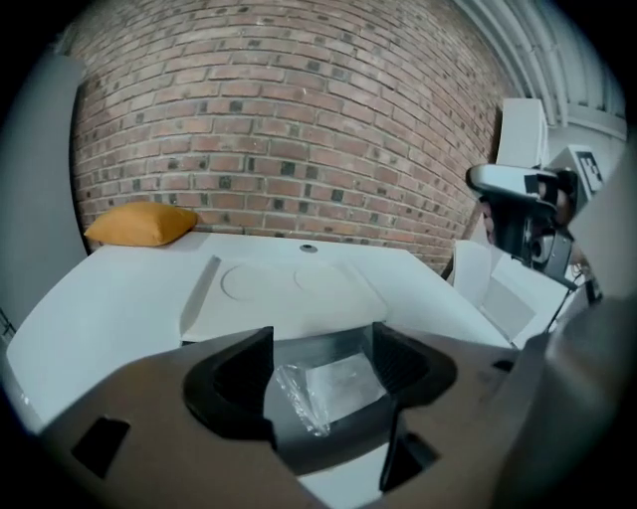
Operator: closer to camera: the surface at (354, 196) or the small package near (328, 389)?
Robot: small package near (328, 389)
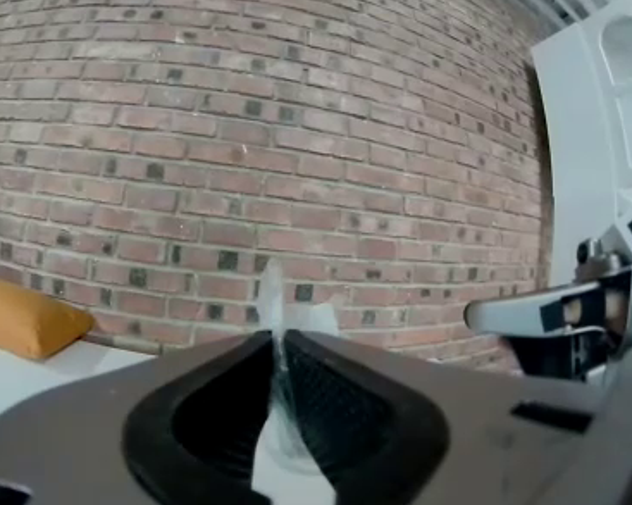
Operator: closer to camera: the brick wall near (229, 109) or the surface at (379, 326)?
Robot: brick wall near (229, 109)
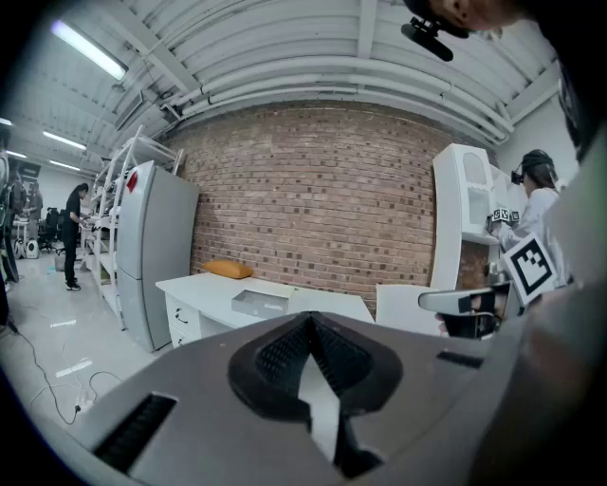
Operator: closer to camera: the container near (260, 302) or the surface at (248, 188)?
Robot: container near (260, 302)
